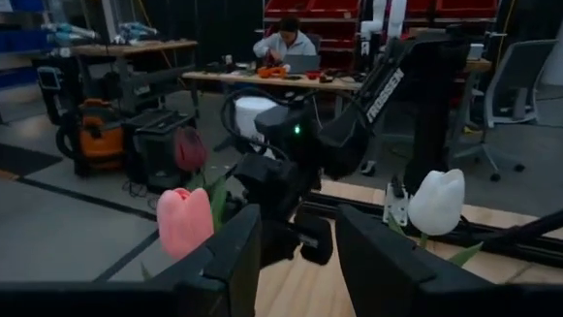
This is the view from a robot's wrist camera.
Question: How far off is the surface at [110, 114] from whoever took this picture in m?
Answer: Looks like 2.61m.

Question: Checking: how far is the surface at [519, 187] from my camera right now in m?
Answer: Roughly 2.45m from the viewpoint.

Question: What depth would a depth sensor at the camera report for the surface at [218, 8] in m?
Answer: I'd estimate 3.98m.

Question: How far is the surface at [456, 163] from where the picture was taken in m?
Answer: Looks like 2.85m.

